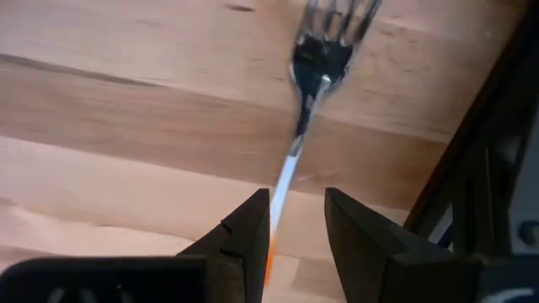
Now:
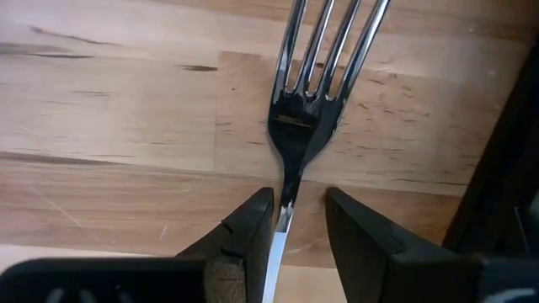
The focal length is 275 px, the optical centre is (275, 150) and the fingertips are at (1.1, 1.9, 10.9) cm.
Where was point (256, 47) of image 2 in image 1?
out of view
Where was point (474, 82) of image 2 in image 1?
[470, 41]
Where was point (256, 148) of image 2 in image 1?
[279, 83]
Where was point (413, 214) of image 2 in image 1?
[404, 155]
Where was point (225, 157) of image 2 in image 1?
[253, 89]
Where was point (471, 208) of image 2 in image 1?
[453, 154]
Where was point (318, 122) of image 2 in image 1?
[333, 65]
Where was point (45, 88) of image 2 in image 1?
[116, 17]
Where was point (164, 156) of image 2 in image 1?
[204, 84]
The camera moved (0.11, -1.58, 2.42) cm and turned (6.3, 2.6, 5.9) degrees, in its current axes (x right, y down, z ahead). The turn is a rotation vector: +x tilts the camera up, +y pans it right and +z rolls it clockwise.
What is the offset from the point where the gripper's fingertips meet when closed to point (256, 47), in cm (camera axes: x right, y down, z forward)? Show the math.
Match in image 1: out of view, so can't triangulate
Depth by eye: about 8.9 cm
Right of the camera = (x - centre x) * depth / focal length = (256 - 275) * 8.9 / 275 = -0.6 cm
Down from the camera = (y - centre y) * depth / focal length = (47 - 150) * 8.9 / 275 = -3.3 cm
Offset = (right, down, depth) - fingertips = (-0.6, -3.3, 8.9) - (1.1, 1.9, 10.9) = (-1.7, -5.2, -2.0) cm
Would the fingertips close on that exact spot? no
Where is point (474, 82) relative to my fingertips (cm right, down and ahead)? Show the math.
Match in image 1: (470, 41)
Lens distortion: small
Corrected for the turn = (470, 41) rotated by (-6.3, -2.6, -5.9) degrees = (435, 60)
Shift in x = 435 - 474 = -39 px
Pixels from centre = 435 - 275 = 160 px
Depth = (focal length * move right - pixels from centre * move ahead) / shift = (275 * 0.11 - 160 * 2.42) / (-39) = (30.25 - 387.2) / (-39) = -356.95 / (-39) = 9.2 cm
Right of the camera = (x - centre x) * depth / focal length = (474 - 275) * 9.2 / 275 = 6.7 cm
Down from the camera = (y - centre y) * depth / focal length = (82 - 150) * 9.2 / 275 = -2.3 cm
Offset = (right, down, depth) - fingertips = (6.7, -2.3, 9.2) - (1.1, 1.9, 10.9) = (5.6, -4.2, -1.7) cm
Would the fingertips close on that exact spot? no
